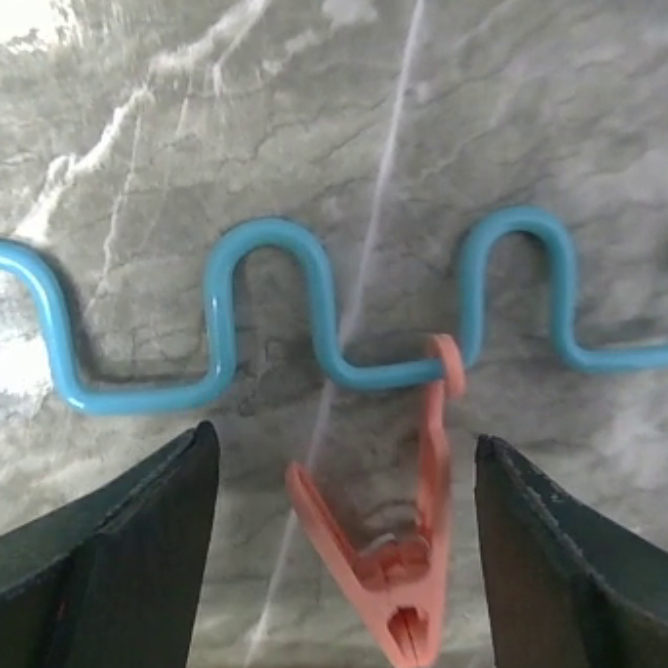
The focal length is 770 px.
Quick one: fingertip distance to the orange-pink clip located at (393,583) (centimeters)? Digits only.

3.3

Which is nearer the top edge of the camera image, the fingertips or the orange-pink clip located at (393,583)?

the fingertips

